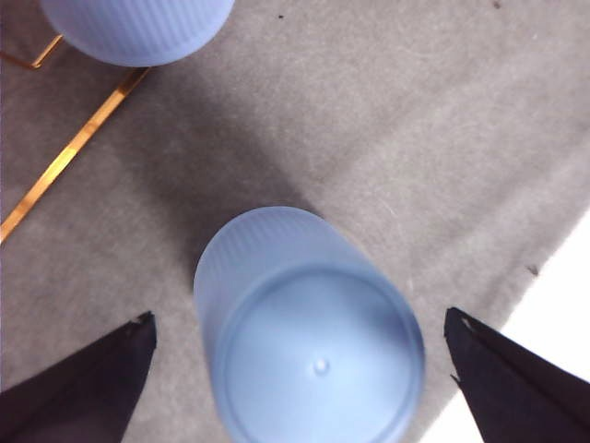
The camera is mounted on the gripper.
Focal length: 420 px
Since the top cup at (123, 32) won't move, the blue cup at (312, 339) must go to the left in the image to meet it.
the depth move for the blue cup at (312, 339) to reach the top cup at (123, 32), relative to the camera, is farther
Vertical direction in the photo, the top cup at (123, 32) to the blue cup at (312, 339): down.
